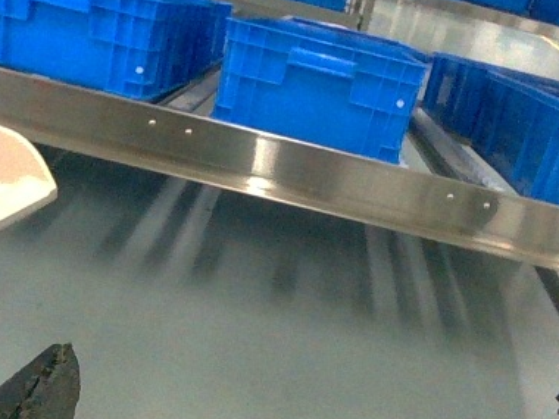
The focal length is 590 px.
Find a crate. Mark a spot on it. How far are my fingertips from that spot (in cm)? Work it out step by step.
Where the fingertips would meet: at (311, 362), depth ≈ 10.1 cm
Crate: at (327, 86), depth ≈ 89.2 cm
Ahead = object depth − fingertip depth = 89.2 − 10.1 = 79.1 cm
Right of the fingertips ≈ 9.4 cm
Down from the fingertips ≈ -24.0 cm
Total distance = √(ahead² + right² + down²) = √(79.1² + 9.4² + (-24.0)²) = 83.2 cm
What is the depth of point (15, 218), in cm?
29.5
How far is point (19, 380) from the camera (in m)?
0.087
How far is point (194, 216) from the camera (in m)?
1.350
